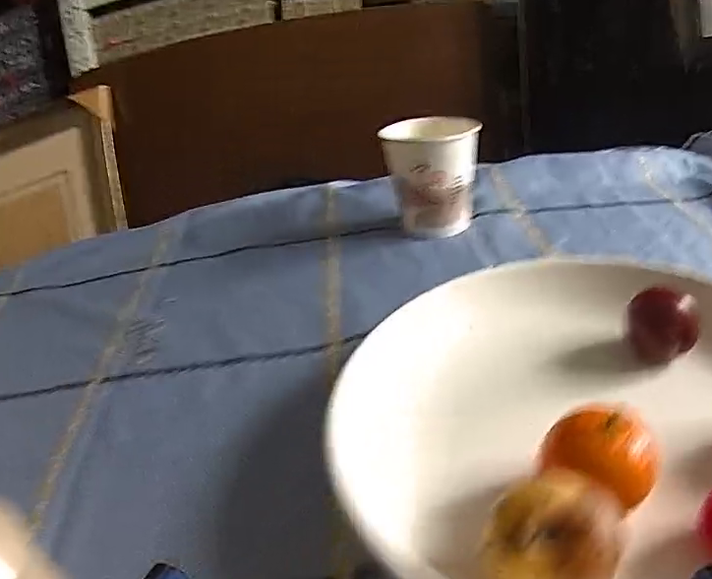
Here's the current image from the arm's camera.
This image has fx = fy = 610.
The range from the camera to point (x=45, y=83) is 49in.
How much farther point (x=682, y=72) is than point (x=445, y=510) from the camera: 37in.
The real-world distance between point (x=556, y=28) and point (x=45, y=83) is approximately 45in.
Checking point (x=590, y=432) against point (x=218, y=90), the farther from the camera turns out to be point (x=218, y=90).
